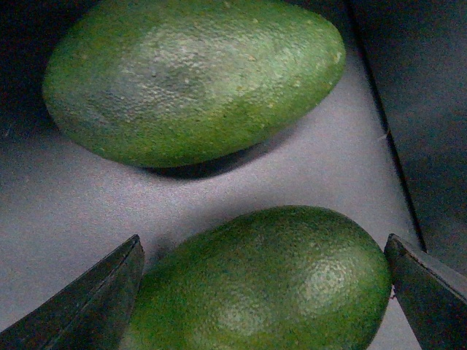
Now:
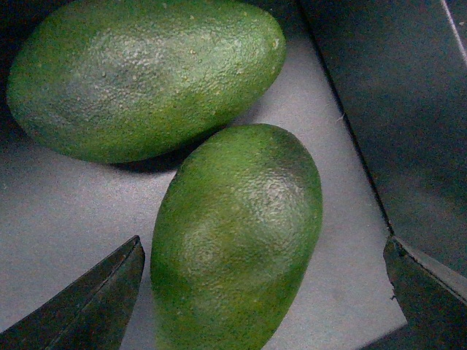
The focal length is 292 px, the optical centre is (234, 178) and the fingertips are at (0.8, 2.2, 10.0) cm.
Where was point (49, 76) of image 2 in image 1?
[93, 69]
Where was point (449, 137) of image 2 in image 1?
out of view
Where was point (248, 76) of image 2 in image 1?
[305, 91]
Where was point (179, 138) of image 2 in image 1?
[221, 149]
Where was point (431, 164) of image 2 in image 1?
out of view
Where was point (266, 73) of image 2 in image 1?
[323, 88]
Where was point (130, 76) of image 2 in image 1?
[182, 79]
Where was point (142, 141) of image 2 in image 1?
[183, 149]
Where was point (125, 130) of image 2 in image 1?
[167, 135]
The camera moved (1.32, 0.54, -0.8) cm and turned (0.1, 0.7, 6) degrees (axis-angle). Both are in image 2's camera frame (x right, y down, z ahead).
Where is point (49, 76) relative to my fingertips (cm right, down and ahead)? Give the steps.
In image 1: (93, 69)
Lens distortion: small
Corrected for the turn = (93, 69) rotated by (-0.1, -0.7, -6) degrees = (78, 85)
Parallax in x = 78 − 49 = 29 px
Pixels from centre = 78 − 234 = -156 px
Depth = (focal length × move right − pixels from centre × move ahead) ÷ parallax = (292 × 1.32 − (-156) × (-0.8)) ÷ 29 = (385.44 − 124.8) ÷ 29 = 260.64 ÷ 29 = 9.0 cm
Right of the camera = (x − centre x) × depth ÷ focal length = (49 − 234) × 9.0 ÷ 292 = -5.7 cm
Down from the camera = (y − centre y) × depth ÷ focal length = (76 − 178) × 9.0 ÷ 292 = -3.1 cm
From the fingertips = (right, down, depth) − fingertips = (-5.7, -3.1, 9.0) − (0.8, 2.2, 10.0) = (-6.5, -5.3, -1.0) cm
If I closed now, would that point be between the fingertips? no
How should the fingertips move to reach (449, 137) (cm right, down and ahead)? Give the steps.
In image 1: out of view, so can't triangulate
Estimated depth ≈ 10.4 cm
Right of the camera = (x − centre x) × depth ÷ focal length = (449 − 234) × 10.4 ÷ 292 = 7.7 cm
Down from the camera = (y − centre y) × depth ÷ focal length = (137 − 178) × 10.4 ÷ 292 = -1.5 cm
From the fingertips = (right, down, depth) − fingertips = (7.7, -1.5, 10.4) − (0.8, 2.2, 10.0) = (6.9, -3.7, 0.4) cm
If I closed now, would that point be between the fingertips? no
